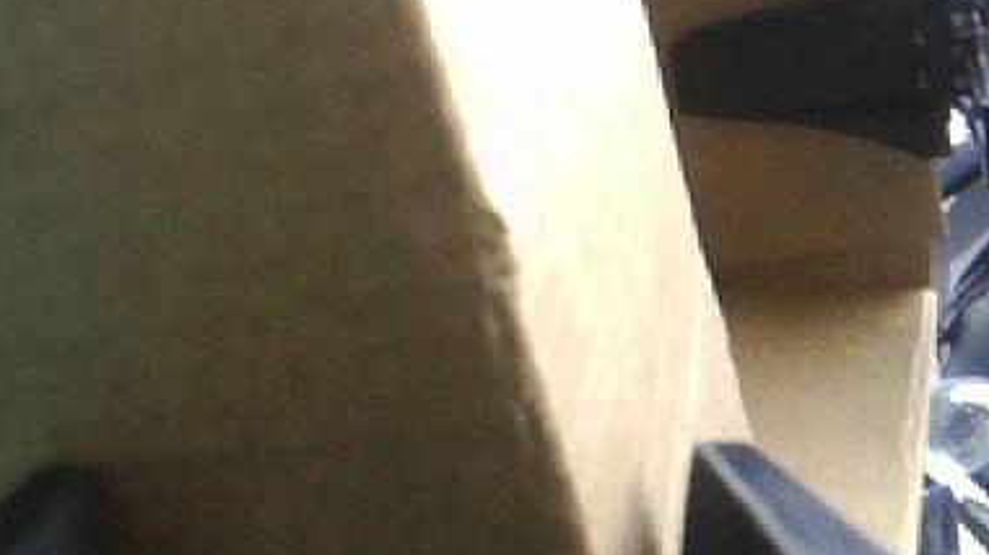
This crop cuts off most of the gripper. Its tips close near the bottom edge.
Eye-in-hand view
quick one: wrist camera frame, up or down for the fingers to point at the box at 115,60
up
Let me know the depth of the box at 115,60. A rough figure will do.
101 millimeters
